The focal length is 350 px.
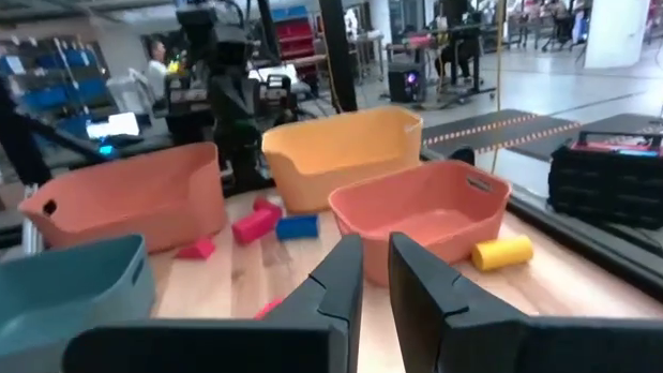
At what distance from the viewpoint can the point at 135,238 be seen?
1.460 ft

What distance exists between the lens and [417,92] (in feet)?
16.242

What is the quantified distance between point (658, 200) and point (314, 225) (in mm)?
2217

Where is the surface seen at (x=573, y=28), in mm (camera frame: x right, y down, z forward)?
(3660, -2388, 5183)

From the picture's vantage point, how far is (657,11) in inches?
184.01

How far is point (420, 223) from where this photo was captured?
0.517 meters

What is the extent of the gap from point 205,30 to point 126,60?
4.312 meters

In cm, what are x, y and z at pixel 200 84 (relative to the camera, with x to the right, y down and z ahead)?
(-20.8, -16.3, 55.9)

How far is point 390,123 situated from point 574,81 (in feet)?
18.245

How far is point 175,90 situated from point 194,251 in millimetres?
236

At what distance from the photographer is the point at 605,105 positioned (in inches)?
150.65

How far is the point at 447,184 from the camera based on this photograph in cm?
52.0

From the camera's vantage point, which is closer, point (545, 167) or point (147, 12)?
point (545, 167)

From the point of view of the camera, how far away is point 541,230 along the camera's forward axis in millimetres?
460

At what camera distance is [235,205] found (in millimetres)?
694

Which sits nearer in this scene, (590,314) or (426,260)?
(426,260)

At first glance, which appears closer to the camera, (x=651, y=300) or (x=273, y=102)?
(x=651, y=300)

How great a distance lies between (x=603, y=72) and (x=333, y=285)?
6563mm

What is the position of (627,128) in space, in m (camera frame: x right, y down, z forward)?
(2.736, -0.540, 3.153)

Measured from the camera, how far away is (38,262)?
1.427 feet

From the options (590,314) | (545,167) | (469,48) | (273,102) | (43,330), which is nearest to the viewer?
(590,314)

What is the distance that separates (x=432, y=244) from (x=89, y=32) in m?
4.867

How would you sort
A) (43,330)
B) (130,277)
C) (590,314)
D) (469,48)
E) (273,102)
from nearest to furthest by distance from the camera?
(590,314) < (130,277) < (43,330) < (273,102) < (469,48)
